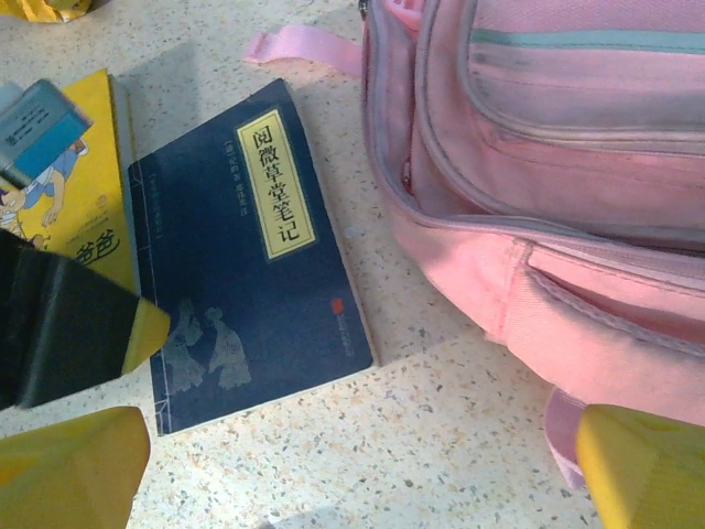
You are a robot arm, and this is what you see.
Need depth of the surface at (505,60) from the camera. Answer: 0.193 m
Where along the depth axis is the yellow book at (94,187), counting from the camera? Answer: 0.288 m
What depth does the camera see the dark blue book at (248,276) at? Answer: 0.251 m
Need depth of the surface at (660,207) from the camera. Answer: 0.170 m
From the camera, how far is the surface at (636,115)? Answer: 0.168 m
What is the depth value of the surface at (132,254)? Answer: 0.268 m
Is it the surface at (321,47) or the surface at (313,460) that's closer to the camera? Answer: the surface at (313,460)
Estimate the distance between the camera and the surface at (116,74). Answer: 0.343 m
